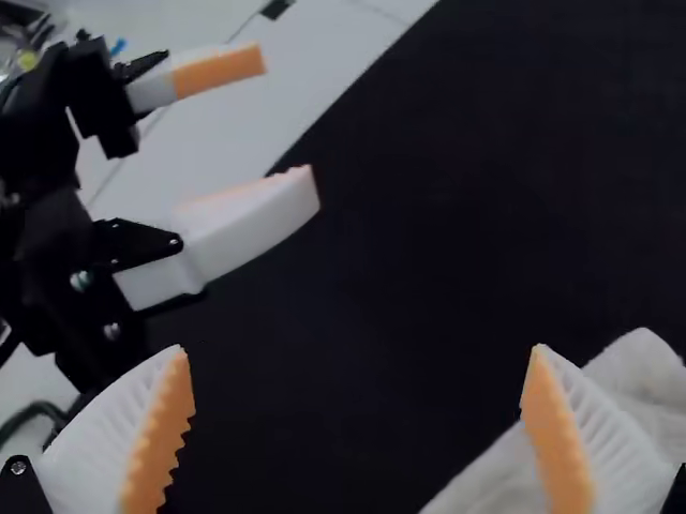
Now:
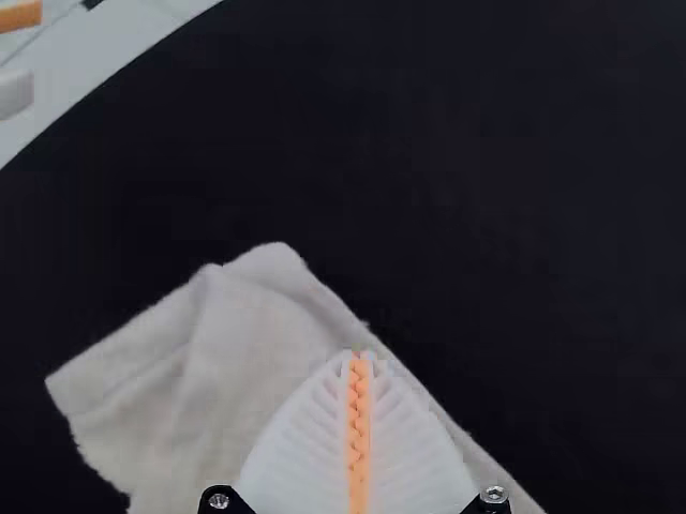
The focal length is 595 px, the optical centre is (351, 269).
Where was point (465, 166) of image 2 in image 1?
out of view
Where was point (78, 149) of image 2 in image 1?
[337, 187]
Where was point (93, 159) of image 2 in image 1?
[361, 199]
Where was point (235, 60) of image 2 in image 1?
[504, 67]
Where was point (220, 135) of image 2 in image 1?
[519, 164]
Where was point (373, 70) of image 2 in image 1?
[662, 74]
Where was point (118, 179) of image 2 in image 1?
[402, 225]
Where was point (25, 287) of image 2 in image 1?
[301, 363]
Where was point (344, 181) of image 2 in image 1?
[672, 217]
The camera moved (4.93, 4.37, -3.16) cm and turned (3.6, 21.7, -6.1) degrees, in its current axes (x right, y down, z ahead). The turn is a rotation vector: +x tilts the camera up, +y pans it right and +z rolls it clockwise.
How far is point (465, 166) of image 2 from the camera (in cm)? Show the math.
In image 1: out of view, so can't triangulate
Depth: about 26.8 cm
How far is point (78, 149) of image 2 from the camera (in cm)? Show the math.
In image 1: (337, 187)
Lens distortion: too large to triangulate
Depth: about 32.6 cm
